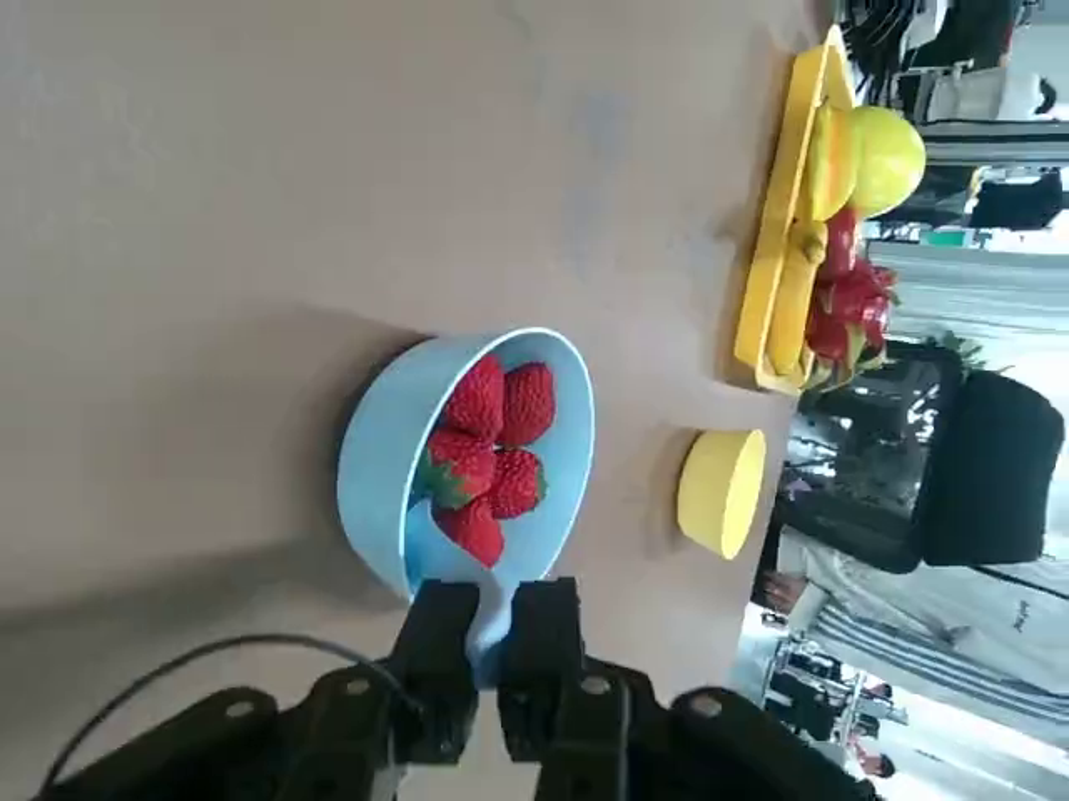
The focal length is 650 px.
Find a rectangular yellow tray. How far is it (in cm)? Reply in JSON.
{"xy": [819, 74], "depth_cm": 56.5}
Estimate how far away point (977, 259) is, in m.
5.409
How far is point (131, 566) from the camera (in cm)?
17.7
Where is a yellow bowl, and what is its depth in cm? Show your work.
Pixel: (722, 476)
Edges: (705, 546), (732, 431)
Apparent size = √((732 − 705)² + (546 − 431)²) = 118 px
Actual size ≈ 10.1 cm
Distance = focal length × actual size ÷ apparent size = 650 × 10.1 ÷ 118 = 55.6 cm
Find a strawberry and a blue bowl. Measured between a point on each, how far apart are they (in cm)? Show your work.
Strawberry: at (528, 384), depth ≈ 26.0 cm
Blue bowl: at (395, 538), depth ≈ 19.5 cm
Difference in the image plane ≈ 6.2 cm
Depth difference = 26.0 − 19.5 = 6.5 cm
Total distance = √(difference in the image plane² + depth difference²) = √(6.2² + 6.5²) = 9.0 cm
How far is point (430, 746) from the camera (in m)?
0.112
